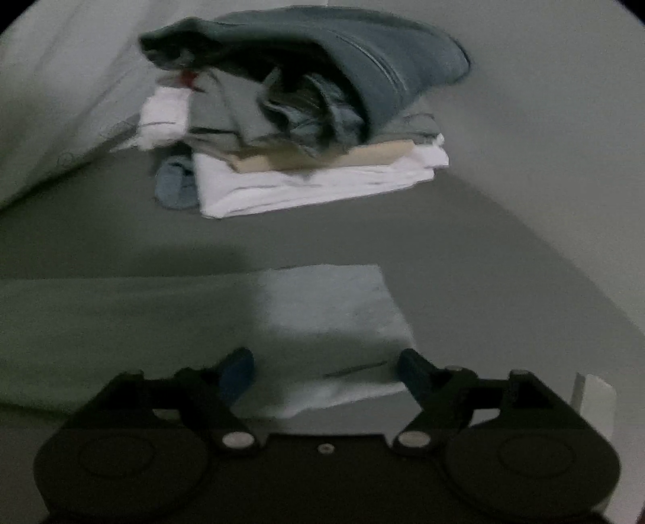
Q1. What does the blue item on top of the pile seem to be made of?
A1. It seems to be made of denim.

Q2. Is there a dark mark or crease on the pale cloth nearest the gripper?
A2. Yes, near its right end.

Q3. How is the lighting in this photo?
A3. Dim, with muted colours and soft shadows.

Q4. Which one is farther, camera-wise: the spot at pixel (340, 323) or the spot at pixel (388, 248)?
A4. the spot at pixel (388, 248)

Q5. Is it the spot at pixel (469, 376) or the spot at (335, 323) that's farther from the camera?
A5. the spot at (335, 323)

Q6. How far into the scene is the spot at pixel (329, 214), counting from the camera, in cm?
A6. 26.4 centimetres

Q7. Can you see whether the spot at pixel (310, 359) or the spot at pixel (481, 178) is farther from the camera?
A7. the spot at pixel (481, 178)

